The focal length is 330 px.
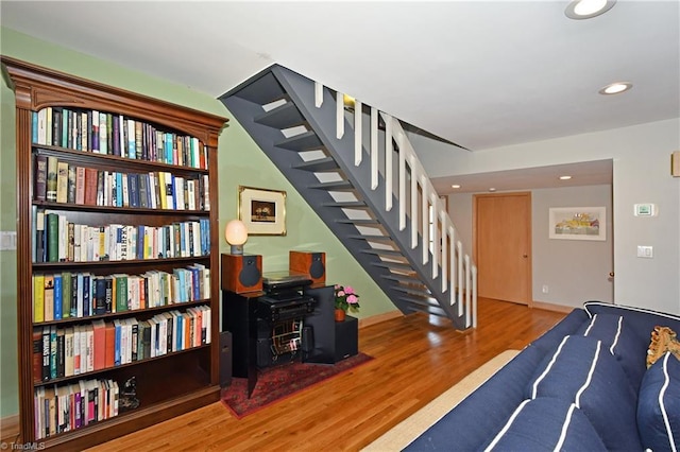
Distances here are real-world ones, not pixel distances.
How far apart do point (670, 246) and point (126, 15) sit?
14.2ft

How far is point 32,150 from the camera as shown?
181 cm

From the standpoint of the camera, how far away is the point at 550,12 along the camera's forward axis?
4.91 feet

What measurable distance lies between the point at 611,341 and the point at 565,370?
2.00 ft

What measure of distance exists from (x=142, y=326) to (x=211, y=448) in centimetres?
87

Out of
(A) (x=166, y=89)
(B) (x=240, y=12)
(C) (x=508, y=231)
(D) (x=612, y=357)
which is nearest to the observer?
(D) (x=612, y=357)

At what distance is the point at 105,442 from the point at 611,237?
605 cm

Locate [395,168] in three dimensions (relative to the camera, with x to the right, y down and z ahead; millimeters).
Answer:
(800, -830, 4715)

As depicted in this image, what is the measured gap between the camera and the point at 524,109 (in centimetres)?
268

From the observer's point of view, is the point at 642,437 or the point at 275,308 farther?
the point at 275,308

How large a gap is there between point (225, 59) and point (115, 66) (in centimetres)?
84

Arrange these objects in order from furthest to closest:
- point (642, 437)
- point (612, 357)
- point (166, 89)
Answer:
point (166, 89)
point (612, 357)
point (642, 437)

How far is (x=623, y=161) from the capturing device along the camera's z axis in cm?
309

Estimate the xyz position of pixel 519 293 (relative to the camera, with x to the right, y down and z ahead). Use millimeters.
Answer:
(3058, 1152, 5617)

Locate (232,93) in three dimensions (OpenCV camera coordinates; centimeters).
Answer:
(-89, -110, 273)

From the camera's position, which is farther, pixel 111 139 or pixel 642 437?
pixel 111 139

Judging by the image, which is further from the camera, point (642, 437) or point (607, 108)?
point (607, 108)

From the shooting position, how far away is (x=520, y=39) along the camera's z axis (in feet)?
5.62

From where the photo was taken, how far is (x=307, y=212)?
3627 millimetres

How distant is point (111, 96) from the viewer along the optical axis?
6.39 ft

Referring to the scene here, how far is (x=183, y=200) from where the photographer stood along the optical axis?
2312 millimetres

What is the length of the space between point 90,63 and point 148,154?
2.38 feet

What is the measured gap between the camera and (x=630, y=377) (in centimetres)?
134
